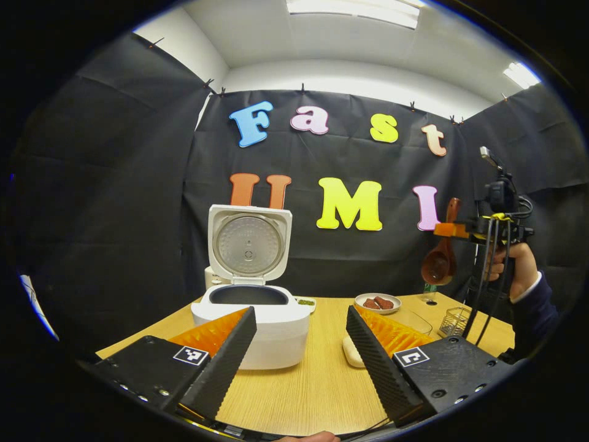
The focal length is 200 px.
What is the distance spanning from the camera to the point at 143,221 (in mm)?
702

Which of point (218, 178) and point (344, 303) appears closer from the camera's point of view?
point (344, 303)

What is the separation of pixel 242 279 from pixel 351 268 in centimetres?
57.8

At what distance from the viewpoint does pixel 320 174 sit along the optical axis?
0.96 m

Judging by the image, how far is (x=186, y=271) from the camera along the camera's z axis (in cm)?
91.1

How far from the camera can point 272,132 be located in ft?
3.19

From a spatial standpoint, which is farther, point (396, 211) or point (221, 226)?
point (396, 211)

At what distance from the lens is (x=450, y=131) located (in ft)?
2.76

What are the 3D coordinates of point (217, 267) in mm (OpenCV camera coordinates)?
(-220, 147, 511)

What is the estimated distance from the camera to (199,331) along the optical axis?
9.4cm

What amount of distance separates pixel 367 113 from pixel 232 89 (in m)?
0.92

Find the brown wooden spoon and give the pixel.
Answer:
[440, 258]

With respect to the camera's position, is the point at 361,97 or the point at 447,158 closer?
the point at 447,158

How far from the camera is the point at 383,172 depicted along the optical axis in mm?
928

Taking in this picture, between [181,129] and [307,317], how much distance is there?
114.7 centimetres

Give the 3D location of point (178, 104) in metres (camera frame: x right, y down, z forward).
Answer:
(-0.677, -0.743, 0.770)

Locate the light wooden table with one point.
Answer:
(310, 393)

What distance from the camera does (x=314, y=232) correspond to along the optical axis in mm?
934

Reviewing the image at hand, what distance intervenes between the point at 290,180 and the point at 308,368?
0.88m
